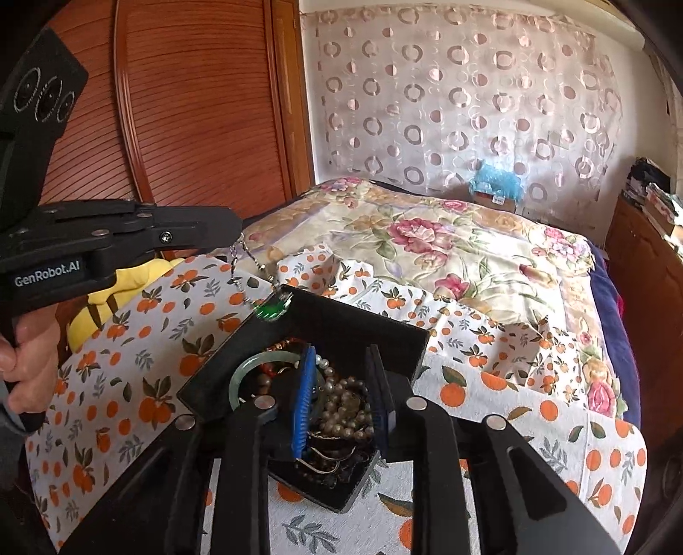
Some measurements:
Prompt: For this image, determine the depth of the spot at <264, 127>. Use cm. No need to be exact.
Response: ~98 cm

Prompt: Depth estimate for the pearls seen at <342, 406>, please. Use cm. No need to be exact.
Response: ~16 cm

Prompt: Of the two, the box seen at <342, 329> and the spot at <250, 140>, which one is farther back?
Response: the spot at <250, 140>

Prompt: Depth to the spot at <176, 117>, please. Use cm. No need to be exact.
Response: ~62 cm

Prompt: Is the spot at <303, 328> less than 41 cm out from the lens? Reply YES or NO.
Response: YES

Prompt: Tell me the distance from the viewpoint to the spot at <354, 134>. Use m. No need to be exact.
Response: ~1.80 m

